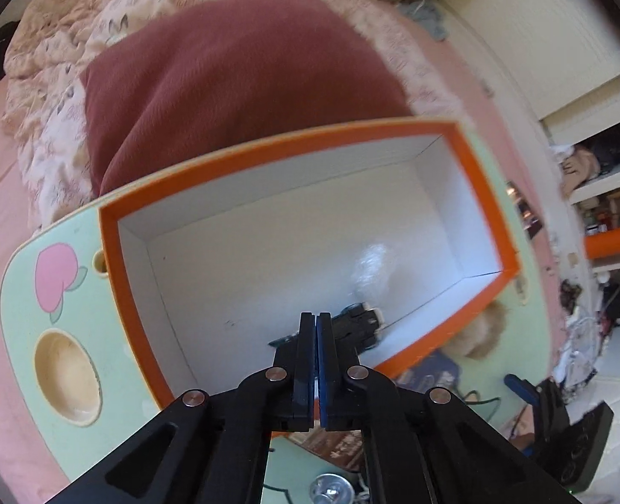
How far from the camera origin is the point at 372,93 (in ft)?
0.753

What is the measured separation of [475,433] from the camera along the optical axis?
4.4 centimetres

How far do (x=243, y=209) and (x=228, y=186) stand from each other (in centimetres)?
2.9

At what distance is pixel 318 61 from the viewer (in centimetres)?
19.8

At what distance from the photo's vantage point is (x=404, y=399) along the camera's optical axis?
2.49 inches

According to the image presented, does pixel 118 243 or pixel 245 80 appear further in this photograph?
pixel 245 80

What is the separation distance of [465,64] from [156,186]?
3.272ft

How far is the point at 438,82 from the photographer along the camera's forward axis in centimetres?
43.1

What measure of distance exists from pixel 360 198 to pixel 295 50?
0.501ft

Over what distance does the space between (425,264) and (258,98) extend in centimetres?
20.4

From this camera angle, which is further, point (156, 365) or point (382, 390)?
point (156, 365)

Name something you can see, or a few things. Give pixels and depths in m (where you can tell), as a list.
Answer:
- maroon pillow [237, 79]: 0.187 m
- orange box [480, 190]
- green lap table [57, 310]

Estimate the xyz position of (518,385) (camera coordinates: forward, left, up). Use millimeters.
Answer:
(222, -263, -167)

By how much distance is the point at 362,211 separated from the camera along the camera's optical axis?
20.8cm

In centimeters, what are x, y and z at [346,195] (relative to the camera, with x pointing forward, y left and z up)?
(20.7, -2.9, 4.6)

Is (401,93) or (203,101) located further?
(401,93)

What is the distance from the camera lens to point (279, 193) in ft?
0.626

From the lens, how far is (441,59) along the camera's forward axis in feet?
1.843
